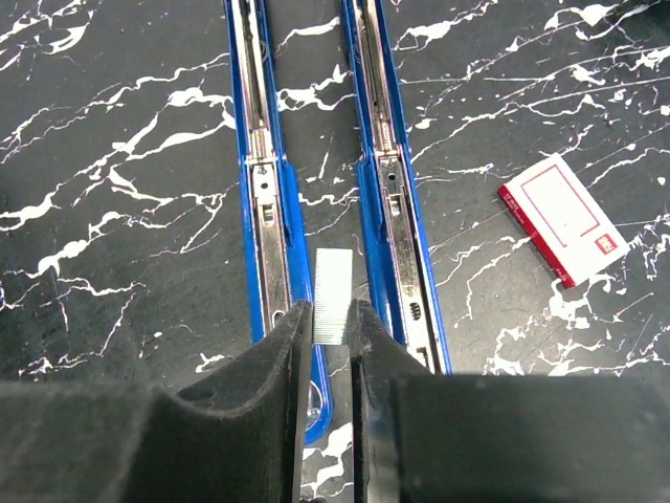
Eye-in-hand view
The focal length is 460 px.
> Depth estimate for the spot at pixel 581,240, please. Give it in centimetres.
24.3 cm
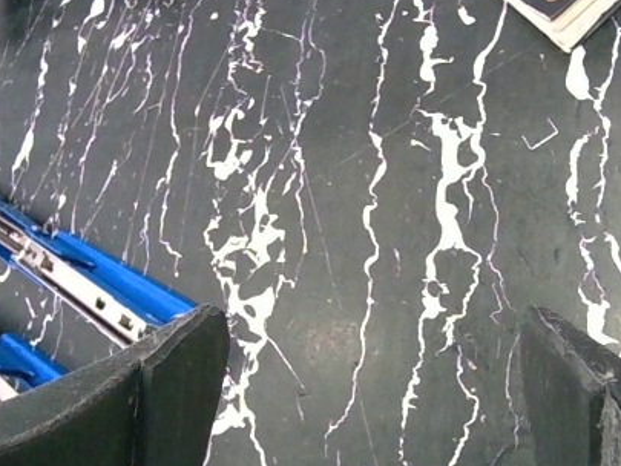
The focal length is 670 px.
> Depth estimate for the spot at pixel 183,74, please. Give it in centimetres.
40.0 cm
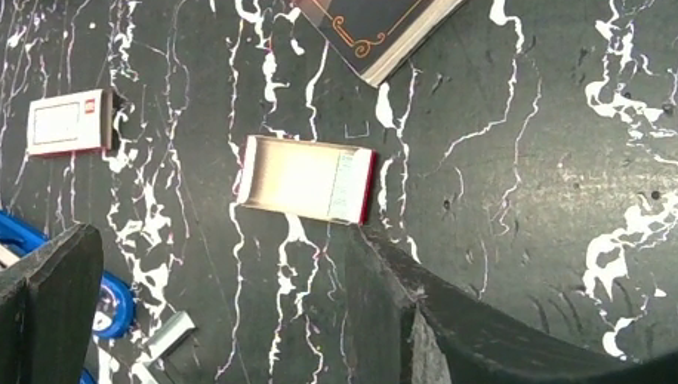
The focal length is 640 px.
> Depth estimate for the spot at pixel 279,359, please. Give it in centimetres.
34.8 cm
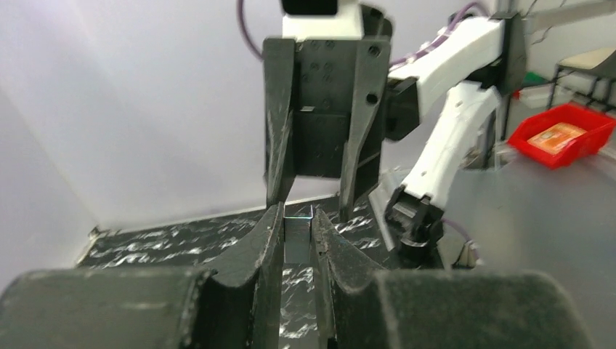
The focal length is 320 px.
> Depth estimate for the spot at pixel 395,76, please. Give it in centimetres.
35.9 cm
